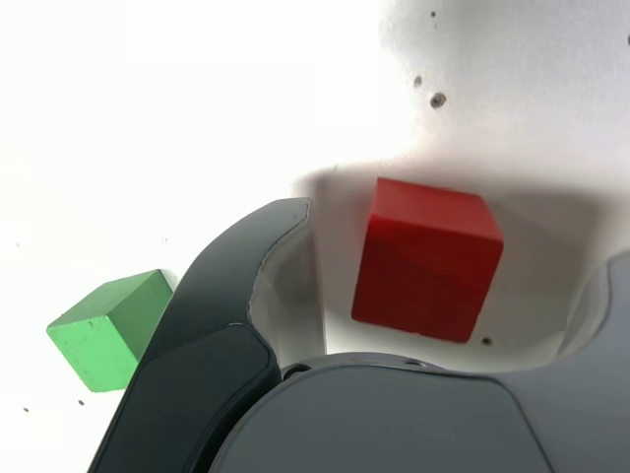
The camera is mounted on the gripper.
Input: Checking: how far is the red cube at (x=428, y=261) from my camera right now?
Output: About 11.5 cm
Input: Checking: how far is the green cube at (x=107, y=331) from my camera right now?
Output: About 16.5 cm
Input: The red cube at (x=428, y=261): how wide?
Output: About 3.9 cm
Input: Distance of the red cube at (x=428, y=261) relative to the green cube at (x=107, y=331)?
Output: About 13.7 cm
